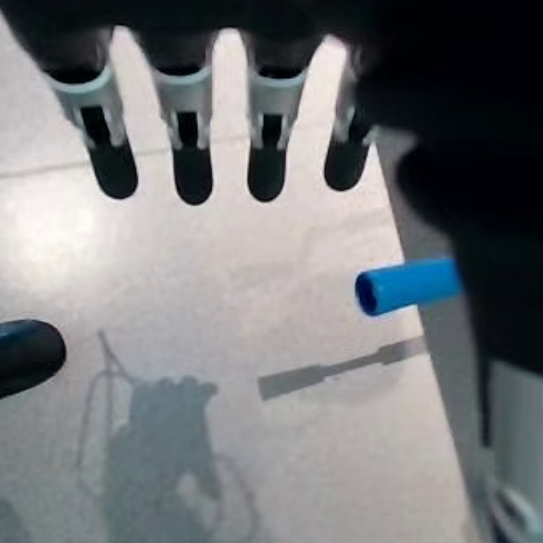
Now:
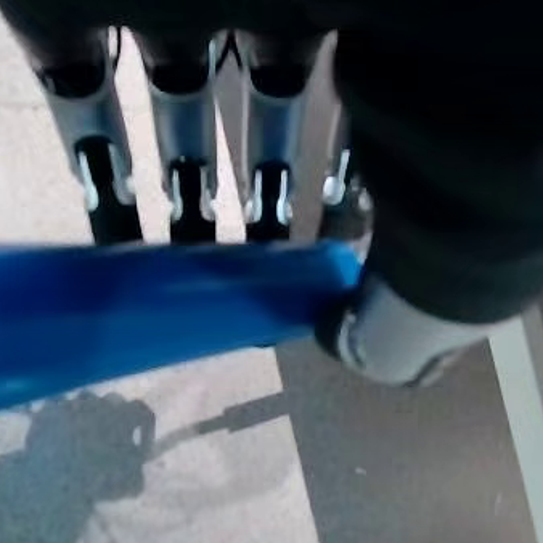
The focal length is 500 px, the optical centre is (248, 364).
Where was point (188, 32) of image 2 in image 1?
on the gripper
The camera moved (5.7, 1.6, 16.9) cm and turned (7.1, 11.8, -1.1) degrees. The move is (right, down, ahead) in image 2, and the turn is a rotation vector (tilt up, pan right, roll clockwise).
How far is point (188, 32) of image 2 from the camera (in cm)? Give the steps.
Same point in image 1: it moves with the camera, so can't triangulate
Estimated depth ~ 8.0 cm
